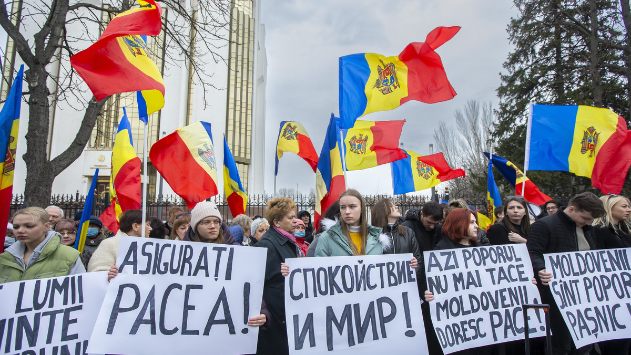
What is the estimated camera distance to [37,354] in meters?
2.72

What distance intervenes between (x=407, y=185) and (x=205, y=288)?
6.05 metres

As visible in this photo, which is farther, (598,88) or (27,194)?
(598,88)

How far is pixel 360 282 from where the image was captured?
3246mm

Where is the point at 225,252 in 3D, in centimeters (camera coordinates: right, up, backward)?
(-74, -61, -309)

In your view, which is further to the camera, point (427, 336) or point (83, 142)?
point (83, 142)

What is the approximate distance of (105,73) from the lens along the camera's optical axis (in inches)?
151

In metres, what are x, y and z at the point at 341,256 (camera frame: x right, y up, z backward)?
(0.22, -0.68, -3.26)

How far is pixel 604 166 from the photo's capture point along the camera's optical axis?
5.93m

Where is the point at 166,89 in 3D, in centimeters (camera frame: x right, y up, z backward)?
(-1061, 629, -2691)

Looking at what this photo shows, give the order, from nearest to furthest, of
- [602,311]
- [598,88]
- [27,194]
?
[602,311] → [27,194] → [598,88]

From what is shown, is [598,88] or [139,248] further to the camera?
[598,88]

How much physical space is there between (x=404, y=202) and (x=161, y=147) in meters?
9.82

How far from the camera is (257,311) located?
2.99 m

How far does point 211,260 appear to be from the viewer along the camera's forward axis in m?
3.06

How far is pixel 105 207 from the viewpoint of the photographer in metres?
11.4

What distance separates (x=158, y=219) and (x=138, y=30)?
2507mm

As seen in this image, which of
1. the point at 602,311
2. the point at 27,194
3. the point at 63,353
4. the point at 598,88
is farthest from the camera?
the point at 598,88

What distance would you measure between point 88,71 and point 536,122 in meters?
6.28

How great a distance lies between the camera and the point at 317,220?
247 inches

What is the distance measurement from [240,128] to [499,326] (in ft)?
93.1

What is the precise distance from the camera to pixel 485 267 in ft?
12.3

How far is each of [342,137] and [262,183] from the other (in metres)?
33.0
